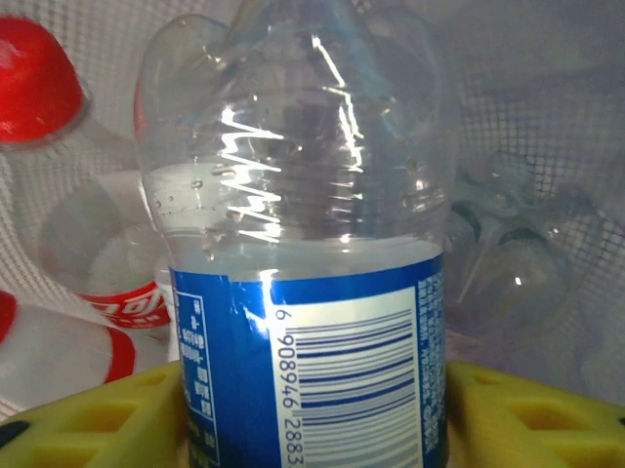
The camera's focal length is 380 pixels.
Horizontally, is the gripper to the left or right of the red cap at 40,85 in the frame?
Right.
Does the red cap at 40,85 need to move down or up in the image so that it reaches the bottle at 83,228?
Down.
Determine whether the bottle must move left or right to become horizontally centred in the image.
Right.
